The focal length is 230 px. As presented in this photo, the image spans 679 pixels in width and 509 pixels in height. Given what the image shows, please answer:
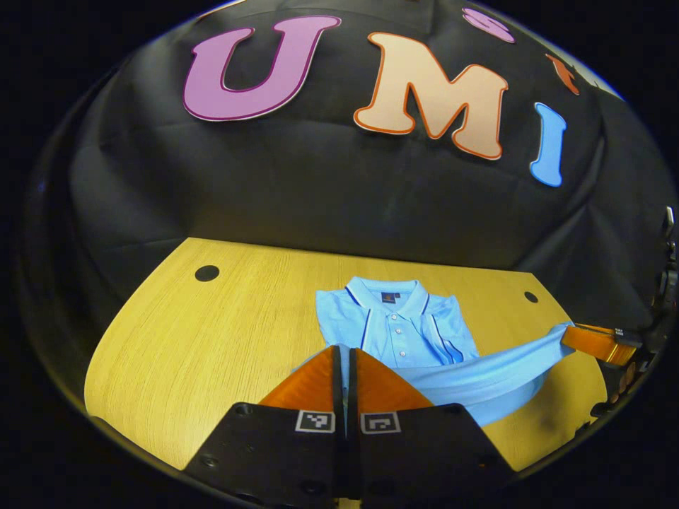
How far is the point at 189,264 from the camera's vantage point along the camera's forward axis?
423 millimetres

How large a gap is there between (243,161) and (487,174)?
49.4 centimetres

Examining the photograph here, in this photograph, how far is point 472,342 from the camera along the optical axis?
306 mm

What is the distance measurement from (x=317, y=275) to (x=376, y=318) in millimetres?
164

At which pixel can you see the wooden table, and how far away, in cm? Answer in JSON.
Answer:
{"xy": [214, 338], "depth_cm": 28.2}

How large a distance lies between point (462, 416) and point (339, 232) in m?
0.450

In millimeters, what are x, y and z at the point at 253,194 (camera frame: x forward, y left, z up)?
(419, 174, 139)

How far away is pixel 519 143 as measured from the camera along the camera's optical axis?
323 millimetres

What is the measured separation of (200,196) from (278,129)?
0.236m

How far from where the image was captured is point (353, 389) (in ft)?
0.286

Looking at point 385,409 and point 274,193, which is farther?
point 274,193

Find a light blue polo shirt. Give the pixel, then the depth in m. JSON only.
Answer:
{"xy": [402, 326], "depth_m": 0.345}

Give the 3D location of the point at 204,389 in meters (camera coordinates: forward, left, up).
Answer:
(0.204, 0.180, -0.197)

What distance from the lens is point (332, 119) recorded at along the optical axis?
32.7 centimetres

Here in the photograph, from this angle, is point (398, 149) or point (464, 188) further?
point (464, 188)

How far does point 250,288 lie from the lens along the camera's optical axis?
39.3 cm

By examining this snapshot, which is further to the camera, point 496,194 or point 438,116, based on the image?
point 496,194

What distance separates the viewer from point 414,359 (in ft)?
0.939

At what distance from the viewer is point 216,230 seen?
1.569 feet
